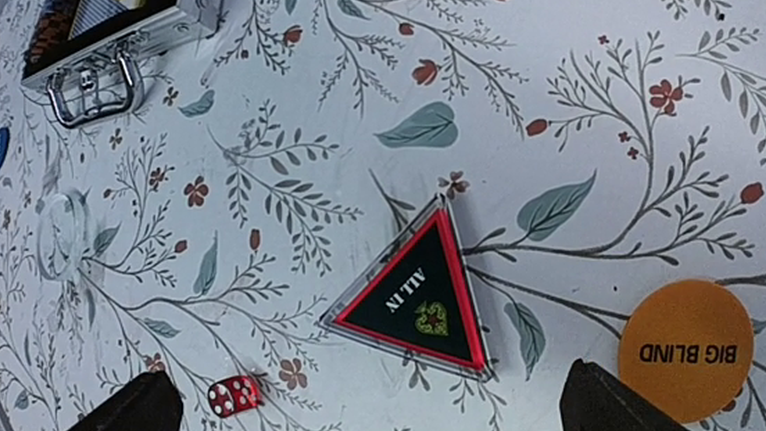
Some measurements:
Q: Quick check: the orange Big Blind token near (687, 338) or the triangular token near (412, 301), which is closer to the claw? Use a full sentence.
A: Relative to the fingertips, the closer of the orange Big Blind token near (687, 338) and the triangular token near (412, 301) is the triangular token.
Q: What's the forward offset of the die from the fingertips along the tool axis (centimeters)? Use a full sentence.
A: In the pointing direction, the distance still to close between the jaws and the die is 5.6 cm.
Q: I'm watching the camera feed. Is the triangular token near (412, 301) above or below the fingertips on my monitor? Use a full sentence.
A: The triangular token near (412, 301) appears above the fingertips in the photo.
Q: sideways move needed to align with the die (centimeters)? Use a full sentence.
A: Lining my fingers up with the die takes a sideways move of 5.4 cm left.
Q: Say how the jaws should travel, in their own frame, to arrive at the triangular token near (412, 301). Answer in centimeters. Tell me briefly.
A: It's 1.7 cm right, 3.0 cm down and 6.6 cm forward.
